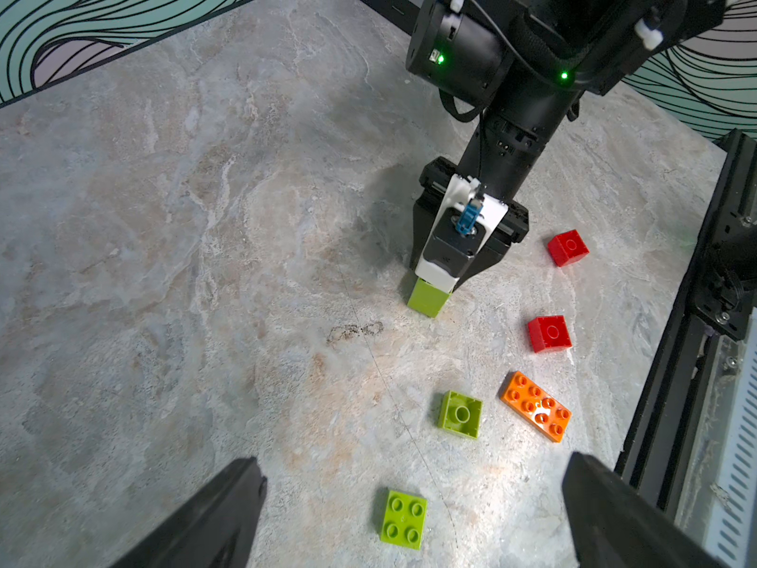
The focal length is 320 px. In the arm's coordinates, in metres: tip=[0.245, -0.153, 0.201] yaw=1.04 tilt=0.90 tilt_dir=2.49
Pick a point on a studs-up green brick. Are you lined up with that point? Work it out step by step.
Studs-up green brick: pixel (406, 507)
Going straight down, the gripper lands at: (377, 451)
Error right in the picture: about 0.023 m
Error up in the picture: about -0.037 m
Picture right, in the arm's axes = (cos(yaw), sin(yaw)) = (cos(1.04), sin(1.04)) = (0.506, 0.862)
Picture up, in the arm's axes = (-sin(yaw), cos(yaw)) = (-0.862, 0.506)
Move = error right * picture right + error up * picture up = 0.023 * (0.506, 0.862) + (-0.037) * (-0.862, 0.506) = (0.044, 0.001) m
New position = tip + move = (0.245, -0.153) + (0.044, 0.001) = (0.289, -0.152) m
Distance to move = sqrt(0.044^2 + 0.001^2) = 0.044 m
Lined up (within 0.02 m)? 0.044 >= 0.02, so no
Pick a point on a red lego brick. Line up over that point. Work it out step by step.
Red lego brick: pixel (567, 247)
Going straight down, the gripper lands at: (377, 451)
Error right in the picture: about 0.212 m
Error up in the picture: about 0.202 m
Picture right, in the arm's axes = (cos(yaw), sin(yaw)) = (cos(1.04), sin(1.04)) = (0.506, 0.862)
Picture up, in the arm's axes = (-sin(yaw), cos(yaw)) = (-0.862, 0.506)
Move = error right * picture right + error up * picture up = 0.212 * (0.506, 0.862) + 0.202 * (-0.862, 0.506) = (-0.067, 0.285) m
New position = tip + move = (0.245, -0.153) + (-0.067, 0.285) = (0.178, 0.132) m
Distance to move = sqrt((-0.067)^2 + 0.285^2) = 0.293 m
Already lined up (within 0.02 m)? 0.293 >= 0.02, so no
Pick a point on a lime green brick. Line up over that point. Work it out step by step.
Lime green brick: pixel (428, 298)
Going straight down, the gripper lands at: (377, 451)
Error right in the picture: about 0.041 m
Error up in the picture: about 0.124 m
Picture right, in the arm's axes = (cos(yaw), sin(yaw)) = (cos(1.04), sin(1.04)) = (0.506, 0.862)
Picture up, in the arm's axes = (-sin(yaw), cos(yaw)) = (-0.862, 0.506)
Move = error right * picture right + error up * picture up = 0.041 * (0.506, 0.862) + 0.124 * (-0.862, 0.506) = (-0.086, 0.098) m
New position = tip + move = (0.245, -0.153) + (-0.086, 0.098) = (0.159, -0.055) m
Distance to move = sqrt((-0.086)^2 + 0.098^2) = 0.130 m
Already lined up (within 0.02 m)? 0.130 >= 0.02, so no
